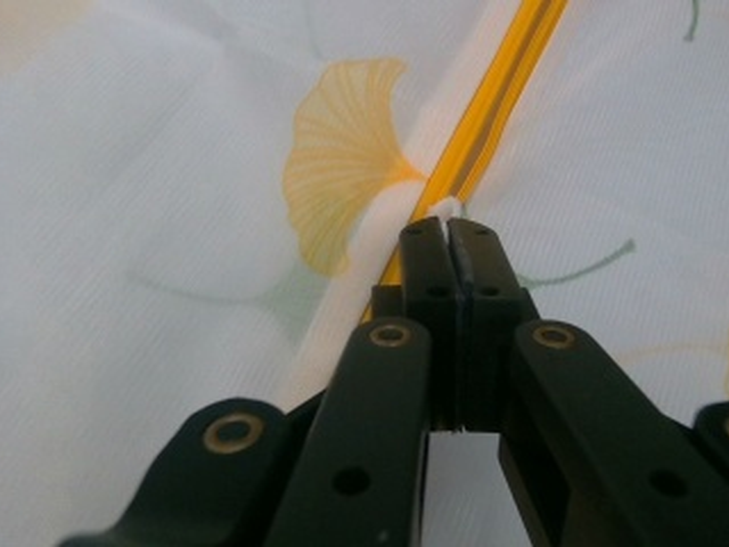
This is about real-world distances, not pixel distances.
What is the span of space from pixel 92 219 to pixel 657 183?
147 millimetres

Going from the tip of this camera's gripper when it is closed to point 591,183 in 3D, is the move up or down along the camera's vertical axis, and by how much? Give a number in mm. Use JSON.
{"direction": "up", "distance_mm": 27}

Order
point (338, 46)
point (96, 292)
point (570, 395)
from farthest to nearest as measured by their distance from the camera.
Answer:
1. point (338, 46)
2. point (96, 292)
3. point (570, 395)

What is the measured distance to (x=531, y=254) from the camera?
4.84 inches

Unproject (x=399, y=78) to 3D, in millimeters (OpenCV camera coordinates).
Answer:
(10, -55, 138)

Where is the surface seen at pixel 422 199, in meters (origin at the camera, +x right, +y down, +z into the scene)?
(0.015, -0.019, 0.128)

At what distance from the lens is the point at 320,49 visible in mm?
142

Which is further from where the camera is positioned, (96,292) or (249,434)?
(96,292)

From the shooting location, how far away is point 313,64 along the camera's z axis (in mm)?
140

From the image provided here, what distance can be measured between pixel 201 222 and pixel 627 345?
4.32 inches

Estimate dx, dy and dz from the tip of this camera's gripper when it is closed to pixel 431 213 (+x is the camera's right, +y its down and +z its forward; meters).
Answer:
(-0.003, -0.018, 0.016)

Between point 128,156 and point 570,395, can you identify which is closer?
point 570,395

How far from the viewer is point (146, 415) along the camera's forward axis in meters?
0.112

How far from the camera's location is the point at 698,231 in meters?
0.125

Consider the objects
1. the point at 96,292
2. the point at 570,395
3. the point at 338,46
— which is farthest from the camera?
the point at 338,46

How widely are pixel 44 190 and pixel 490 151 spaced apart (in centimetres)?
11.3

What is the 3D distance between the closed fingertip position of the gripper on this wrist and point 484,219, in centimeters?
2.5

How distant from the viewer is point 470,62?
0.140 metres

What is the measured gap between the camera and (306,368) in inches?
4.55

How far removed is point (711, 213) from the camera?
127 millimetres

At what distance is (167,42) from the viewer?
0.469 feet

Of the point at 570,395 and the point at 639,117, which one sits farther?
the point at 639,117

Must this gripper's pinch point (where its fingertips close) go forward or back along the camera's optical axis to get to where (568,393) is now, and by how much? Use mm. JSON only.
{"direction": "back", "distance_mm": 50}

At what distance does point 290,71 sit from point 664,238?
0.366 feet

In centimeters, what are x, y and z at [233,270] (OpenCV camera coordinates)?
(-3.1, -0.1, 12.3)
